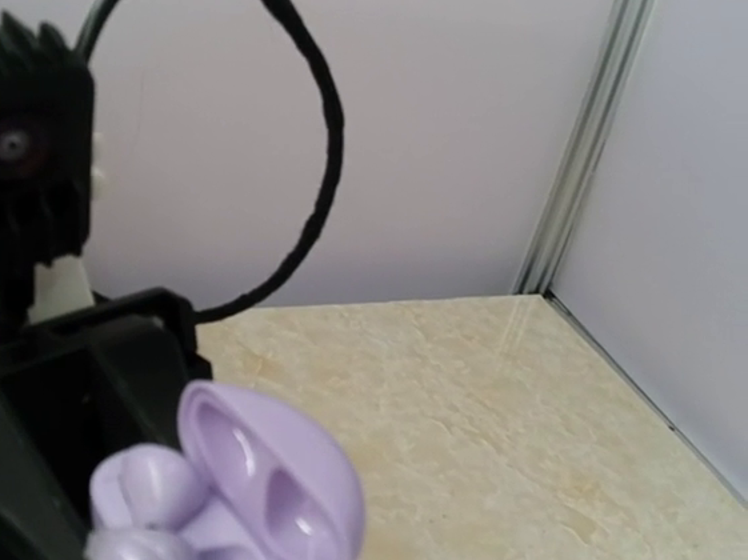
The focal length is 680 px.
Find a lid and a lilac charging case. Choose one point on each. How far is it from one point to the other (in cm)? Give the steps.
Lid: pixel (270, 459), depth ~ 10.9 cm
Lilac charging case: pixel (255, 516), depth ~ 11.0 cm
Gap across the image ~ 1.1 cm
Depth gap = 11.0 - 10.9 = 0.1 cm
Distance = sqrt(gap across the image**2 + depth gap**2) = sqrt(1.1**2 + 0.1**2) = 1.1 cm
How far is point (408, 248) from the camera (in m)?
0.818
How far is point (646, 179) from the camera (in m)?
0.736
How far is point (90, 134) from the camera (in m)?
0.133
